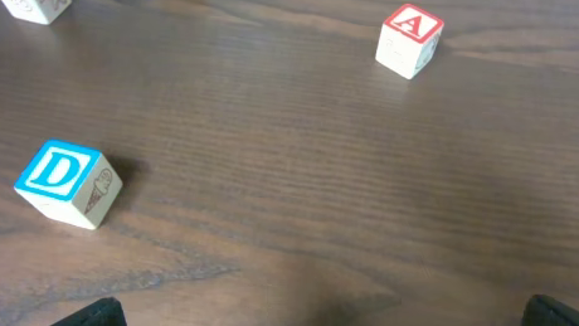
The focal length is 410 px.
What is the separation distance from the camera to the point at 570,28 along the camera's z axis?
30.3cm

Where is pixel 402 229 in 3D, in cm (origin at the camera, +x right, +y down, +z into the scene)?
(6.0, 3.6, 21.4)

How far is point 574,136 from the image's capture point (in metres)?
0.246

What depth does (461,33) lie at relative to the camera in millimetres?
300

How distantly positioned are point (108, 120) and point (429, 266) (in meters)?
0.204

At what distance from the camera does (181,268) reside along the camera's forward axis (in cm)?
20.4

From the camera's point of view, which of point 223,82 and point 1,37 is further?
point 1,37

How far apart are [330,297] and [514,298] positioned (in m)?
0.092

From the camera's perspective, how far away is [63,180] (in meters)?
0.197

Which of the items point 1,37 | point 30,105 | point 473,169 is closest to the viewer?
point 473,169

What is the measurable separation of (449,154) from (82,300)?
211 mm

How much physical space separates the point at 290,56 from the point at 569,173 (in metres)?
0.192

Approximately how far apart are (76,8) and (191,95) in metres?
0.127

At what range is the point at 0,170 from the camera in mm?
237

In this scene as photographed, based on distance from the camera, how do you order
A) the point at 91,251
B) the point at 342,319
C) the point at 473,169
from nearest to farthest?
the point at 342,319 < the point at 91,251 < the point at 473,169

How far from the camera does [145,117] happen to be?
0.843 ft

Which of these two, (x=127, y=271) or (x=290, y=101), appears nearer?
(x=127, y=271)

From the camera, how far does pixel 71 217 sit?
0.207 meters

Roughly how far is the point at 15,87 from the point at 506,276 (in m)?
0.311

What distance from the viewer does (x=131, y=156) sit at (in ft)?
0.791

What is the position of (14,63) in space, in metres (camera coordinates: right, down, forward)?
(-0.180, -0.065, 0.282)

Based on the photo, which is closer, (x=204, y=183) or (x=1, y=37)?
(x=204, y=183)

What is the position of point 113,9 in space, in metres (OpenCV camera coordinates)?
(-0.129, -0.113, 0.314)
